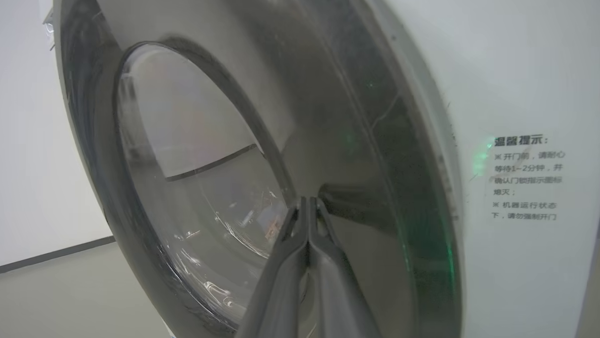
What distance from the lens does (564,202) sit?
3.82 inches

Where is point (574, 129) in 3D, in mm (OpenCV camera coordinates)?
(105, -15, 89)

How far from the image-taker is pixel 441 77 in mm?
106

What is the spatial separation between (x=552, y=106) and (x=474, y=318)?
0.112 m

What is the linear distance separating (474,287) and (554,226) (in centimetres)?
4.8

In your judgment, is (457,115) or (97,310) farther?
(97,310)

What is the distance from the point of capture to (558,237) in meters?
0.101

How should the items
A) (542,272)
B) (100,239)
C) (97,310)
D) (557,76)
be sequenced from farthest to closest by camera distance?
1. (100,239)
2. (97,310)
3. (542,272)
4. (557,76)

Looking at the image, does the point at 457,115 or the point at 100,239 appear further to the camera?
the point at 100,239

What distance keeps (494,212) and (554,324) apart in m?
0.063

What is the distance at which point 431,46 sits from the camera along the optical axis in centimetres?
10.4

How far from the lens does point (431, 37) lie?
0.103m

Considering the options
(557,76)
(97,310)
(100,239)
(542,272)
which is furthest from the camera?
(100,239)

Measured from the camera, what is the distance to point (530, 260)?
4.31 inches

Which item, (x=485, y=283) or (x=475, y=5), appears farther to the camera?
(x=485, y=283)

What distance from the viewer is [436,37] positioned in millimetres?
102

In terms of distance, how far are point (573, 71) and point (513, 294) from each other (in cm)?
10.3

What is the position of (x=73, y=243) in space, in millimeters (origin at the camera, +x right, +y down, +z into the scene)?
(-1189, 391, 1257)

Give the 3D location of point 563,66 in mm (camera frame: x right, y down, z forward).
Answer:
(97, -38, 85)

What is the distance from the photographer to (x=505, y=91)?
96 mm

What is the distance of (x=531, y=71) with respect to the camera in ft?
0.297
